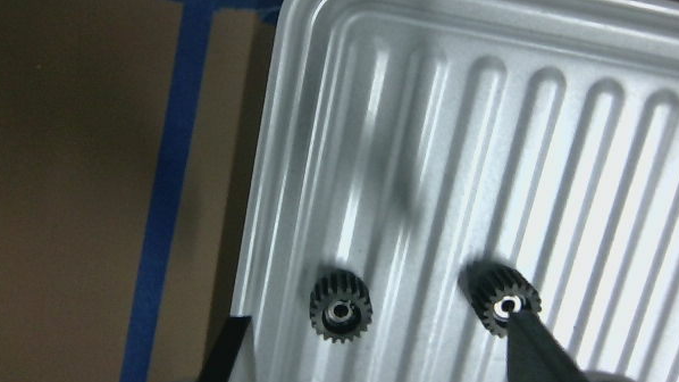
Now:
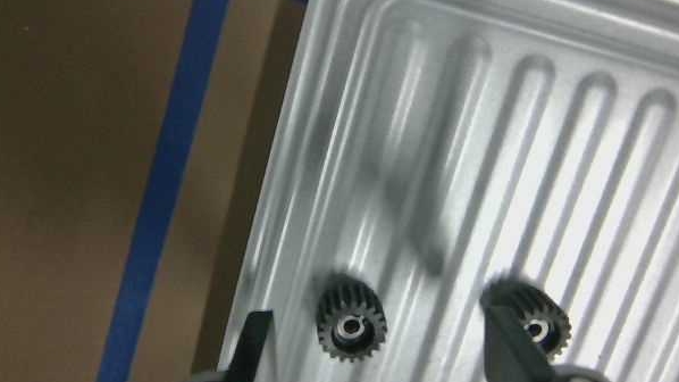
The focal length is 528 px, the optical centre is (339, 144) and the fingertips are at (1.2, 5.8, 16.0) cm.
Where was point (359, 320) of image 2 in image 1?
[347, 305]
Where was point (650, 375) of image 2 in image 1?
[624, 343]
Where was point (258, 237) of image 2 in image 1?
[250, 235]
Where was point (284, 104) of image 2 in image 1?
[264, 114]
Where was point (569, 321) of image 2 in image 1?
[539, 295]
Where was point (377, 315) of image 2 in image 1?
[362, 299]
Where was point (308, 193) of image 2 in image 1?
[294, 194]
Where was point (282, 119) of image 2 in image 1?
[263, 128]
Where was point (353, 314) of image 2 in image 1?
[341, 299]
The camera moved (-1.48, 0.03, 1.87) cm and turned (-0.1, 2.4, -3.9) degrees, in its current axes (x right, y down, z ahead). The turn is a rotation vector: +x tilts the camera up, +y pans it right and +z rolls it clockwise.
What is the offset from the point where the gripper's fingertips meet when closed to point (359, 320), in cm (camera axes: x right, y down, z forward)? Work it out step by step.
Same point in image 1: (347, 305)
Lens distortion: small
Corrected for the turn = (347, 305) rotated by (0.1, -2.4, 3.9) degrees = (314, 304)
Parallax in x = 314 - 359 = -45 px
Pixels from centre = 314 - 339 = -25 px
Depth = (focal length * move right - pixels from centre * move ahead) / parallax = (528 * (-1.48) - (-25) * 1.87) / (-45) = (-781.44 - (-46.75)) / (-45) = -734.69 / (-45) = 16.3 cm
Right of the camera = (x - centre x) * depth / focal length = (359 - 339) * 16.3 / 528 = 0.6 cm
Down from the camera = (y - centre y) * depth / focal length = (320 - 144) * 16.3 / 528 = 5.4 cm
From the fingertips = (right, down, depth) - fingertips = (0.6, 5.4, 16.3) - (1.2, 5.8, 16.0) = (-0.6, -0.4, 0.3) cm
If I closed now, would that point be between the fingertips? yes
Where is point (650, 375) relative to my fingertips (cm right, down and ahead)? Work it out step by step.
Same point in image 1: (624, 343)
Lens distortion: small
Corrected for the turn = (624, 343) rotated by (0.1, -2.4, 3.9) degrees = (582, 356)
Parallax in x = 582 - 650 = -68 px
Pixels from centre = 582 - 339 = 243 px
Depth = (focal length * move right - pixels from centre * move ahead) / parallax = (528 * (-1.48) - 243 * 1.87) / (-68) = (-781.44 - 454.41) / (-68) = -1235.85 / (-68) = 18.2 cm
Right of the camera = (x - centre x) * depth / focal length = (650 - 339) * 18.2 / 528 = 10.7 cm
Down from the camera = (y - centre y) * depth / focal length = (375 - 144) * 18.2 / 528 = 8.0 cm
From the fingertips = (right, down, depth) - fingertips = (10.7, 8.0, 18.2) - (1.2, 5.8, 16.0) = (9.5, 2.2, 2.2) cm
If I closed now, would that point be between the fingertips? no
